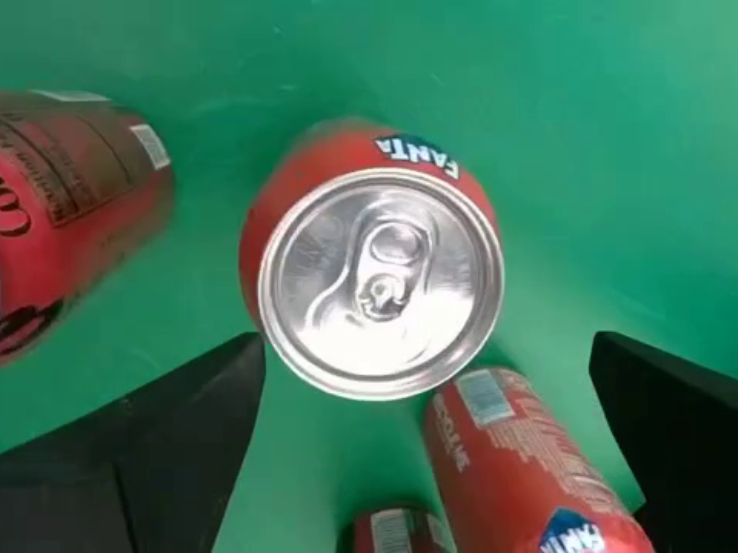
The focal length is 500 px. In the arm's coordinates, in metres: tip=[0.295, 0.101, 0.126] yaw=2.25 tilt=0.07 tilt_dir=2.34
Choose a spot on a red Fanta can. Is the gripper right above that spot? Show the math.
Red Fanta can: pixel (371, 284)
Where the gripper would land: (436, 341)
Offset right in the picture ≈ -0.014 m
Offset up in the picture ≈ 0.014 m
Picture right, in the arm's axes = (cos(yaw), sin(yaw)) = (cos(2.25), sin(2.25)) = (-0.628, 0.778)
Picture up, in the arm's axes = (-sin(yaw), cos(yaw)) = (-0.778, -0.628)
Move = offset right × picture right + offset up × picture up = -0.014 × (-0.628, 0.778) + 0.014 × (-0.778, -0.628) = (-0.002, -0.020) m
Goal = tip + move = (0.295, 0.101) + (-0.002, -0.020) = (0.293, 0.081) m
Distance to move = √((-0.002)² + (-0.020)²) = 0.02010 m
Lined up (within 0.02 m)? 0.02010 ≥ 0.02, so no
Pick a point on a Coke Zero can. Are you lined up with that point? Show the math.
Coke Zero can: pixel (9, 215)
Where the gripper would land: (436, 341)
Offset right in the picture ≈ -0.088 m
Offset up in the picture ≈ 0.031 m
Picture right, in the arm's axes = (cos(yaw), sin(yaw)) = (cos(2.25), sin(2.25)) = (-0.628, 0.778)
Picture up, in the arm's axes = (-sin(yaw), cos(yaw)) = (-0.778, -0.628)
Move = offset right × picture right + offset up × picture up = -0.088 × (-0.628, 0.778) + 0.031 × (-0.778, -0.628) = (0.031, -0.088) m
Goal = tip + move = (0.295, 0.101) + (0.031, -0.088) = (0.326, 0.013) m
Distance to move = √(0.031² + (-0.088)²) = 0.093 m
Lined up (within 0.02 m)? 0.093 ≥ 0.02, so no
